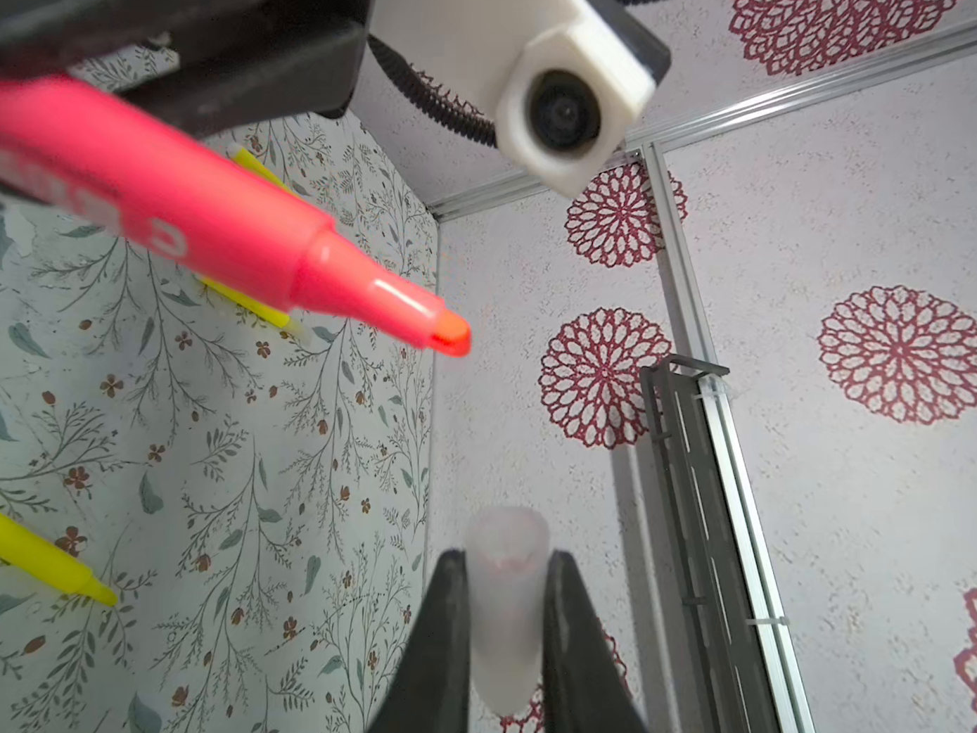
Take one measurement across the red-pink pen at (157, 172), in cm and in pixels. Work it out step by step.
Physical size ≈ 1.4 cm
Edge pixels: (127, 237), (177, 131)
Size in the image = √((177 − 127)² + (237 − 131)²) = 117 px
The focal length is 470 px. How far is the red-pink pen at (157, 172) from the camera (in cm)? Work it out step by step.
Distance = focal length × physical size ÷ size in the image = 470 × 1.4 ÷ 117 = 5.6 cm
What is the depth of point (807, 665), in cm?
49.3
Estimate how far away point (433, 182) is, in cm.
92.9
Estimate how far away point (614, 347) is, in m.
0.727
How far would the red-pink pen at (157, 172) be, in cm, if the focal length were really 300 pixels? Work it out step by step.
Distance = focal length × physical size ÷ size in the image = 300 × 1.4 ÷ 117 = 3.6 cm
